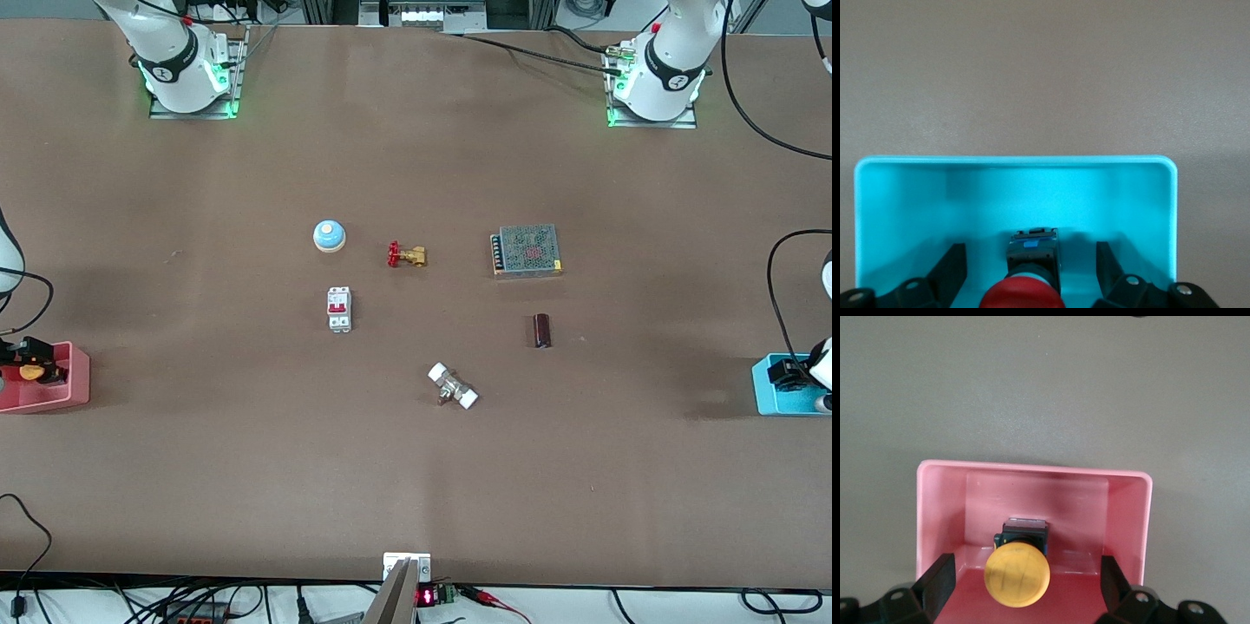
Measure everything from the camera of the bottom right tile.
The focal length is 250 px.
Prompt: how much do we translate the arm in the plane normal to the approach direction to target the pink bin @ <936, 508>
Use a full sentence.
Response: In the wrist camera view, aligning the jaws with the pink bin @ <936, 508> takes a move of 6.5 cm to the left and 3.3 cm up.

Prompt: Is the pink bin @ <936, 508> still farther away than 2 cm along the line the tool tip is pointing?
Response: no

Prompt: What distance lies between the yellow button @ <1017, 575> and the tips of the gripper? Use a full sentence.
Response: Right now, the yellow button @ <1017, 575> is 2.1 cm from the gripper tips.

